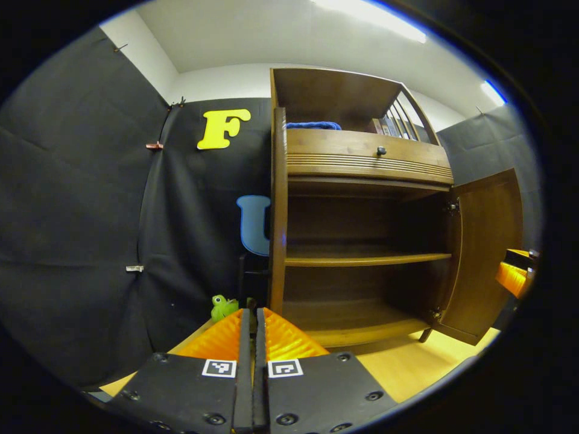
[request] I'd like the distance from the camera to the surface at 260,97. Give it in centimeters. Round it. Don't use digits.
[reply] One hundred seven centimetres.
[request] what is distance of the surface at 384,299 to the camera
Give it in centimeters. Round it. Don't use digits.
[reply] Eighty centimetres.
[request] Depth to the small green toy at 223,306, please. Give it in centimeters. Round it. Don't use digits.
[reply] Fifty centimetres.
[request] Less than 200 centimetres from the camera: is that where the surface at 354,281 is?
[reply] Yes.
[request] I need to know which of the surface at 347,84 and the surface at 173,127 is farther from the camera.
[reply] The surface at 173,127.
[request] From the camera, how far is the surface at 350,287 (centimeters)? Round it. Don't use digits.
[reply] Eighty-two centimetres.
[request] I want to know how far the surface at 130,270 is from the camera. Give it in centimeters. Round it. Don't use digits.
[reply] Sixty-two centimetres.
